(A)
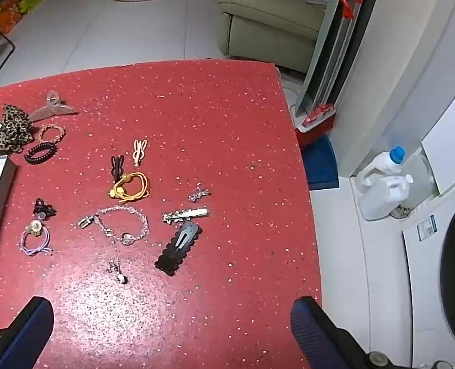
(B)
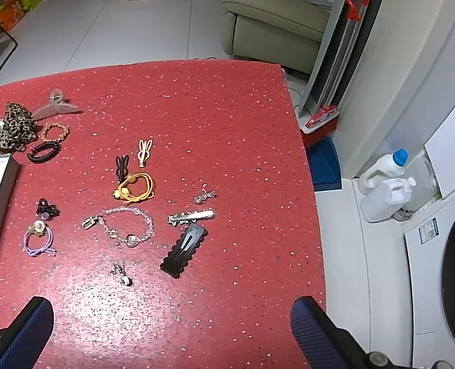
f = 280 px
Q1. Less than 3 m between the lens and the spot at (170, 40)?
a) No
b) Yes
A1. b) Yes

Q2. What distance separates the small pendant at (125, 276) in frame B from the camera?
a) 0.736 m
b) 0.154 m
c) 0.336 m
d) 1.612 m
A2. c) 0.336 m

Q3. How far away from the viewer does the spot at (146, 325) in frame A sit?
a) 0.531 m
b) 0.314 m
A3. b) 0.314 m

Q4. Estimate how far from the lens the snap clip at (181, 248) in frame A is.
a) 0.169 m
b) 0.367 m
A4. b) 0.367 m

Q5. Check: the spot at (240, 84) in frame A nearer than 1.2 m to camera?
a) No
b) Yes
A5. b) Yes

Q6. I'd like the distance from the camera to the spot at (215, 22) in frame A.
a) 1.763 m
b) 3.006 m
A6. a) 1.763 m

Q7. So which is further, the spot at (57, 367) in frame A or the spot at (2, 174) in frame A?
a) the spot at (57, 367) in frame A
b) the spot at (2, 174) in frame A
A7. b) the spot at (2, 174) in frame A

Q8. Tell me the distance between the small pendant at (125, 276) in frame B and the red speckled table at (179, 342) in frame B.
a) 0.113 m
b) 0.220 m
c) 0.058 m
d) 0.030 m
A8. a) 0.113 m

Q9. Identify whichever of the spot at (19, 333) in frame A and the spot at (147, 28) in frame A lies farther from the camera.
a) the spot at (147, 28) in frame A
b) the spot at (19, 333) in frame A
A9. a) the spot at (147, 28) in frame A

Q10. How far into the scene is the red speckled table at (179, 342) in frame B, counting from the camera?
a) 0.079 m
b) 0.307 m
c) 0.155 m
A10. b) 0.307 m

